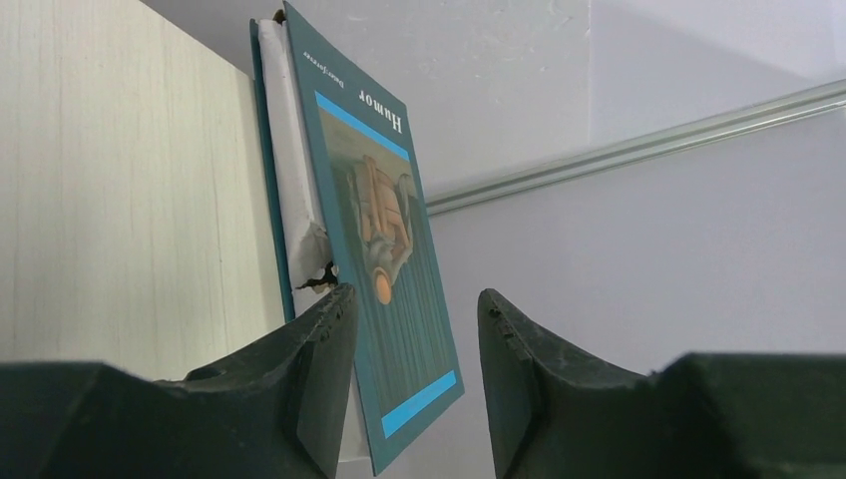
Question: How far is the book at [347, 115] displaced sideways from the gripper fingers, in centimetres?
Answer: 4.8 left

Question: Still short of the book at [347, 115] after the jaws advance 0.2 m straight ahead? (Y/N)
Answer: N

